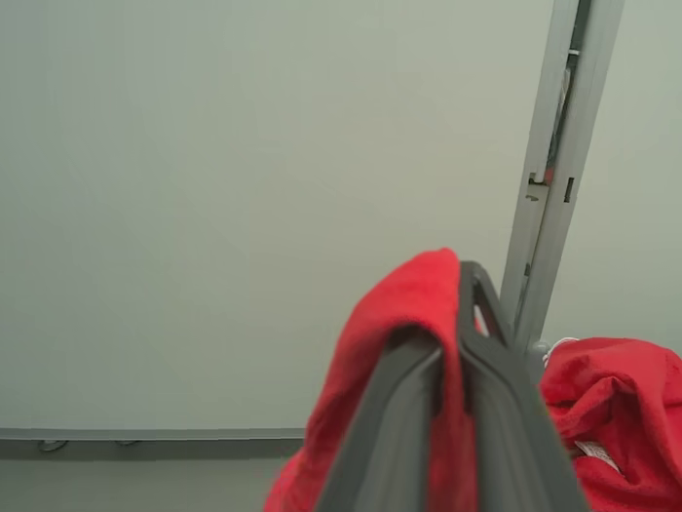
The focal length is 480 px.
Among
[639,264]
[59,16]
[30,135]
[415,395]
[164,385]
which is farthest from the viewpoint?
[164,385]

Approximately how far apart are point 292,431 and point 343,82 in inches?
20.28

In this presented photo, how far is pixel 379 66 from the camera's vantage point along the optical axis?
551 millimetres

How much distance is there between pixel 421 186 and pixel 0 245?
20.23 inches

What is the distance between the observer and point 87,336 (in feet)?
2.293

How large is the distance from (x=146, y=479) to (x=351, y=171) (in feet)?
1.818

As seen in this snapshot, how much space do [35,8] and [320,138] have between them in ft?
1.029

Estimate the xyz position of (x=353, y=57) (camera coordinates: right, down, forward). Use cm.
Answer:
(1.4, -22.9, 54.7)

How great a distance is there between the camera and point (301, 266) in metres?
0.653

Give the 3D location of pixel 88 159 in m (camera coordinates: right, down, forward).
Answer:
(-0.286, -0.112, 0.602)

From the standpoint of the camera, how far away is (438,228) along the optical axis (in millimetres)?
629

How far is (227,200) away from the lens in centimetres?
61.9

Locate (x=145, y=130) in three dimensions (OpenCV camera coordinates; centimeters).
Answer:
(-21.9, -14.4, 58.6)

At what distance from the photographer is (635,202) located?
602 millimetres

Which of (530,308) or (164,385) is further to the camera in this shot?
(164,385)

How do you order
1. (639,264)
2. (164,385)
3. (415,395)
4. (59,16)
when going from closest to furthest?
(415,395) < (59,16) < (639,264) < (164,385)

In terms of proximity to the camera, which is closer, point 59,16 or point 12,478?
point 59,16

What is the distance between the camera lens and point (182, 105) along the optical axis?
0.574 metres

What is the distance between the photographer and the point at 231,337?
27.43 inches

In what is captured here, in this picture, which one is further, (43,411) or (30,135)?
(43,411)

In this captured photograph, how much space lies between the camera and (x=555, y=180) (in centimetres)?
60.3

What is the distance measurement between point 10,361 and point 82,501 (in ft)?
0.717
